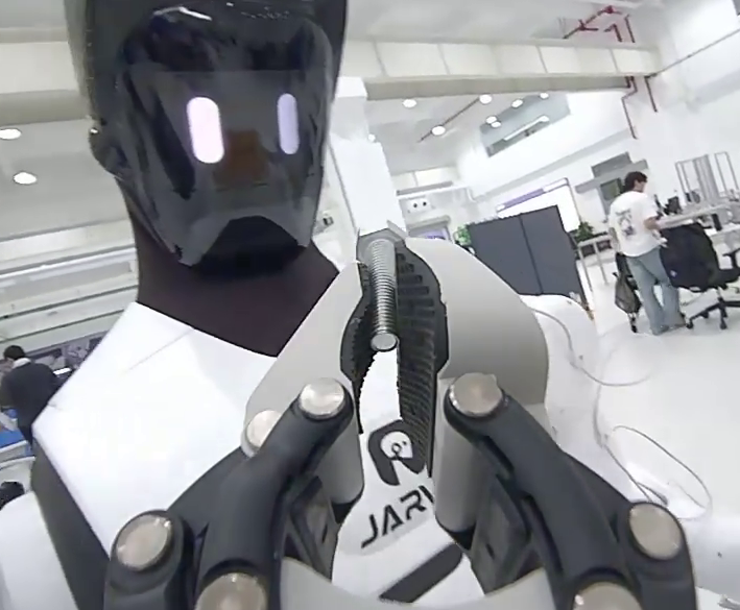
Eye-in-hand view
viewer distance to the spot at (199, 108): 298mm.
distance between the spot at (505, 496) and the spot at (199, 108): 291mm.
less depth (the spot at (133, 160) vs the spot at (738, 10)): The spot at (133, 160).
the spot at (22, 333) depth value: 5686mm.
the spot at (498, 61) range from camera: 6075mm.
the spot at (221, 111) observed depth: 304mm.
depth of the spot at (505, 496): 78mm.
